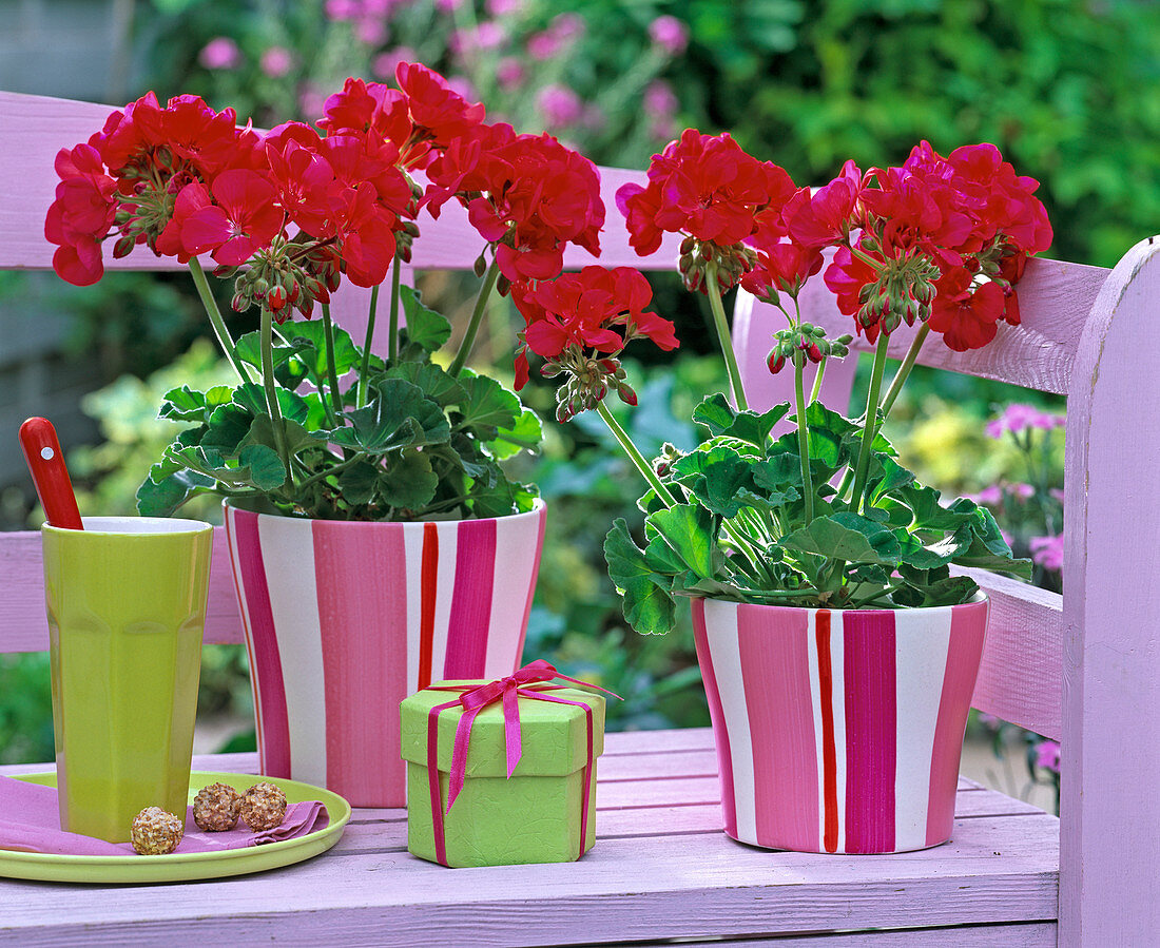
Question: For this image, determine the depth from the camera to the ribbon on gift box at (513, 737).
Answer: ~81.3 cm.

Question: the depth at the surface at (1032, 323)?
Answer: ~87.2 cm.

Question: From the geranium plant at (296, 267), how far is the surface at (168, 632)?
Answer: ~15.2 cm.

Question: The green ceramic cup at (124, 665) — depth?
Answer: ~81.9 cm.

